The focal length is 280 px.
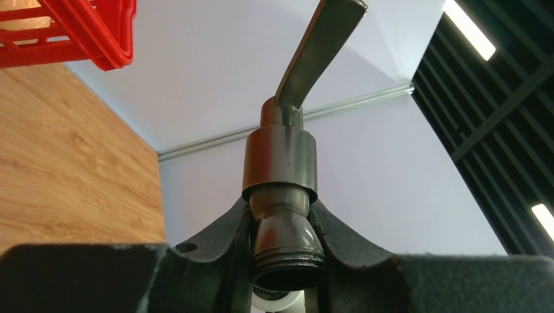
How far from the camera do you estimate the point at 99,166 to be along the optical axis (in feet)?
1.927

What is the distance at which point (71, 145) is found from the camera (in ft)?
1.691

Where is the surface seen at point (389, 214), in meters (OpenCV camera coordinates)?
(0.325, 0.167, 0.854)

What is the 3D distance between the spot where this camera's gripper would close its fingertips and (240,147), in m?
0.856

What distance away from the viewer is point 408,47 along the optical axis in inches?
33.30

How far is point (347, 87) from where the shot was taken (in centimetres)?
93.4

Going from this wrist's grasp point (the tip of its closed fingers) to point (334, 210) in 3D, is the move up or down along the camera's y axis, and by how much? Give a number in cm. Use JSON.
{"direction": "down", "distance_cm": 14.1}

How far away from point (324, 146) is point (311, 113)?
5.09 inches

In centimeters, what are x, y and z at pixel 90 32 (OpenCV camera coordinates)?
(-15.0, -9.9, 21.8)

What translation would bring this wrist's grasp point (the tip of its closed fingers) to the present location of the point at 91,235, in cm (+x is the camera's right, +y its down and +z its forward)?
(-34.1, 11.9, 35.1)

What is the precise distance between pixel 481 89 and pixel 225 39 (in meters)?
2.028

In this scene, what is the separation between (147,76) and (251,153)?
0.679 meters

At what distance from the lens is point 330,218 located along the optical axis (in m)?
0.103

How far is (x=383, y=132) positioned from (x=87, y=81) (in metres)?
0.866

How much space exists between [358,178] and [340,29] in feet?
2.832

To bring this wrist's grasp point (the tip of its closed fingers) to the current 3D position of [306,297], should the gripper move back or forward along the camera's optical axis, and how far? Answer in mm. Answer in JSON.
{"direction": "back", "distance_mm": 40}

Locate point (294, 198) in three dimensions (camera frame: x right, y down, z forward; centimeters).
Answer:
(0.5, 1.4, 10.1)

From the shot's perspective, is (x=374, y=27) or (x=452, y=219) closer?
(x=374, y=27)

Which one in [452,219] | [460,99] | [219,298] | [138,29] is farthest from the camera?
[460,99]

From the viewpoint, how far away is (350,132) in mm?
982

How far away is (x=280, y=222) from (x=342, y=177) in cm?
84.6

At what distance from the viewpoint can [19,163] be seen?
0.395 m

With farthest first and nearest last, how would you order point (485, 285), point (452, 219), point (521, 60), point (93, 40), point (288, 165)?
point (521, 60) → point (452, 219) → point (93, 40) → point (288, 165) → point (485, 285)

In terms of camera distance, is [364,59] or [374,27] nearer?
[374,27]

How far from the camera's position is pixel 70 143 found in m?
0.517

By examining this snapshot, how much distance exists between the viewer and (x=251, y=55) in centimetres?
71.7

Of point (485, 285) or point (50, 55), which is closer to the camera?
point (485, 285)
